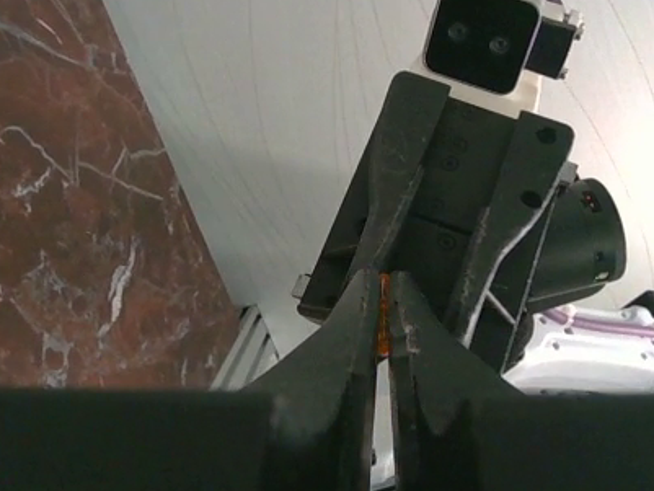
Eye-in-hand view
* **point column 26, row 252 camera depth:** 448 millimeters.
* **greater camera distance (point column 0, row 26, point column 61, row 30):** Point column 61, row 30.
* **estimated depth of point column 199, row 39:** 730 millimeters.
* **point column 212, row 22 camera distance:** 723 millimeters.
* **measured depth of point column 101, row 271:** 527 millimeters.
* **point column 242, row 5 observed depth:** 716 millimeters.
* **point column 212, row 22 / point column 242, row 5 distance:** 38 millimeters.
